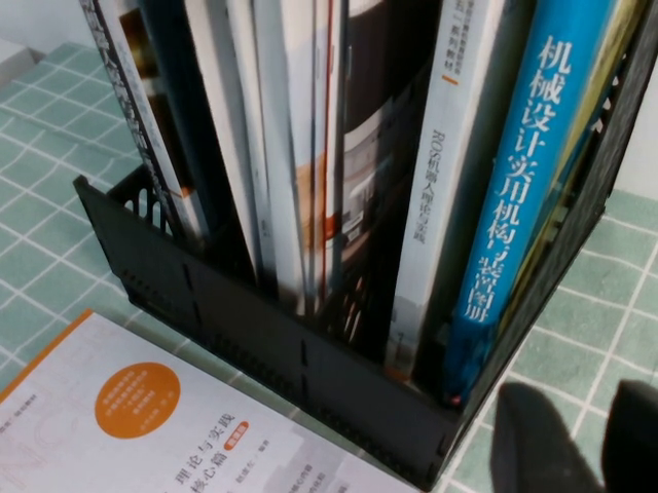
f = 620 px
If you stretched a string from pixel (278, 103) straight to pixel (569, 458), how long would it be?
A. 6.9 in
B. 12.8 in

A. 6.9 in

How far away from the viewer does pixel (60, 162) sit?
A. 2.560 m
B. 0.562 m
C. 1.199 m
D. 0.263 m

B. 0.562 m

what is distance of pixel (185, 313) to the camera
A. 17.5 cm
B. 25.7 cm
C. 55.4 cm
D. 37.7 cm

D. 37.7 cm

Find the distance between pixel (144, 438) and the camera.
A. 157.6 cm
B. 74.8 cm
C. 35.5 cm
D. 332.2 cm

C. 35.5 cm

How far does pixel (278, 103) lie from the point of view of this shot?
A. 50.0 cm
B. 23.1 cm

B. 23.1 cm

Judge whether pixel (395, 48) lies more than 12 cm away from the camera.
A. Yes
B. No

A. Yes

